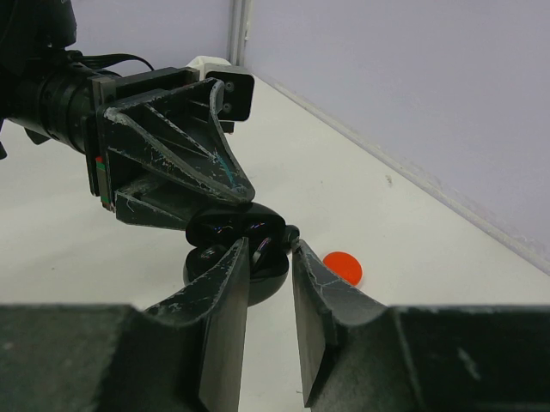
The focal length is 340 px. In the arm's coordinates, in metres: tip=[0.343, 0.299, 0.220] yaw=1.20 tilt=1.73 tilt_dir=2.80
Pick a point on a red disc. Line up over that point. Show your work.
Red disc: pixel (342, 263)
Going straight down, the gripper lands at: (269, 248)
Gap right in the image ≈ 0.119 m
Gap up in the image ≈ 0.152 m, ignoring height (the point only appears below the landing spot because of the viewpoint)
Image right, in the arm's axes = (cos(yaw), sin(yaw)) = (cos(1.20), sin(1.20)) = (0.362, 0.932)
Image up, in the arm's axes = (-sin(yaw), cos(yaw)) = (-0.932, 0.362)
Move = gap right × image right + gap up × image up = 0.119 × (0.362, 0.932) + 0.152 × (-0.932, 0.362) = (-0.099, 0.166) m
New position = tip + move = (0.343, 0.299) + (-0.099, 0.166) = (0.244, 0.465) m
Distance to move = √((-0.099)² + 0.166²) = 0.193 m
Already lined up (within 0.02 m)? 0.193 ≥ 0.02, so no
